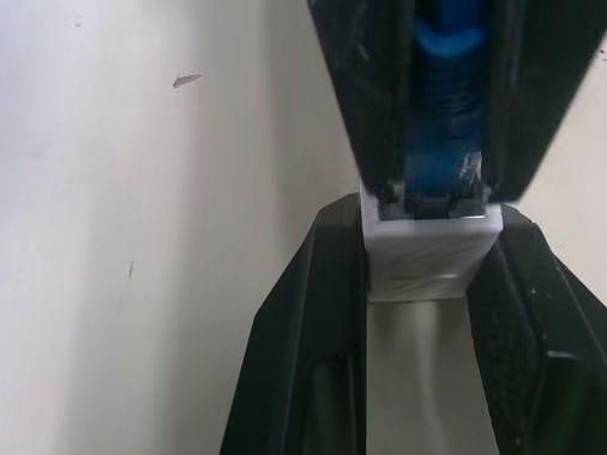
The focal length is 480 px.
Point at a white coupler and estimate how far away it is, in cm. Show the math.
Pixel: (429, 259)
Opposite edges: (365, 246), (492, 246)
Apparent size = 492 - 365 = 127 px
Actual size: about 2.0 cm
Depth = focal length * actual size / apparent size = 480 * 2.0 / 127 = 7.6 cm
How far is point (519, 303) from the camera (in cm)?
6.4
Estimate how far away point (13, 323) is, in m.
0.10
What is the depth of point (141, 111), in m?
0.12
